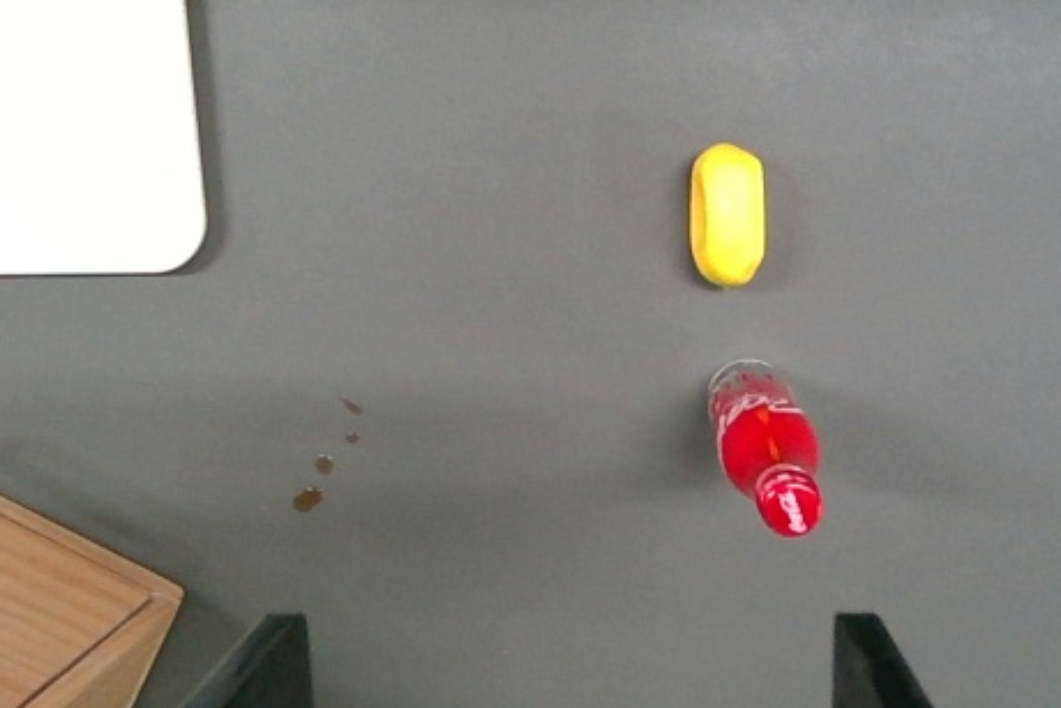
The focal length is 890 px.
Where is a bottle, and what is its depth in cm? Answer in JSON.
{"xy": [762, 430], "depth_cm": 44.5}
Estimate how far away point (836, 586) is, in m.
0.591
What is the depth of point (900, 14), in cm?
52.4
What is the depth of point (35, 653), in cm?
48.9
